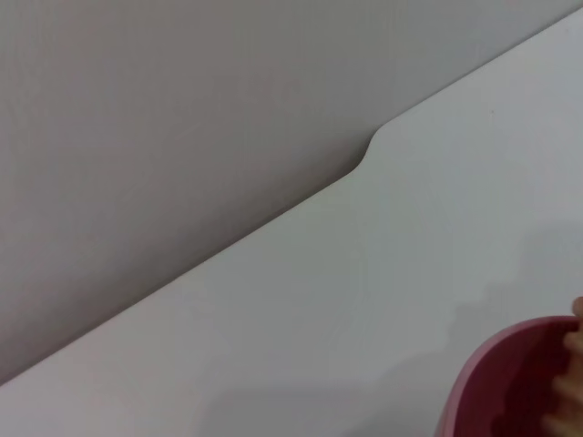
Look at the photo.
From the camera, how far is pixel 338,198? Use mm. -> Maybe 418 mm.
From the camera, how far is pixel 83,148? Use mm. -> Maybe 301 mm.
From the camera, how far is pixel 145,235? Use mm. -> Maybe 371 mm.
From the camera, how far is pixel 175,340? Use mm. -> Maybe 352 mm.
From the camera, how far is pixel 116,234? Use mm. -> Maybe 355 mm.
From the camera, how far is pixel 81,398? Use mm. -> Maybe 334 mm.
